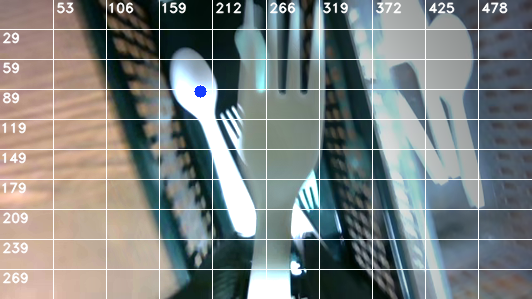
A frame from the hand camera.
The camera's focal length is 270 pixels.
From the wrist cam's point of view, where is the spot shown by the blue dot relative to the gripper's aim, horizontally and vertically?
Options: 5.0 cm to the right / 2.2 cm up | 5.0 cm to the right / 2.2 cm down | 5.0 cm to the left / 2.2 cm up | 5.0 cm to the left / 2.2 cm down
5.0 cm to the left / 2.2 cm up
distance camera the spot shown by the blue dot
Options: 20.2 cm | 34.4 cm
20.2 cm
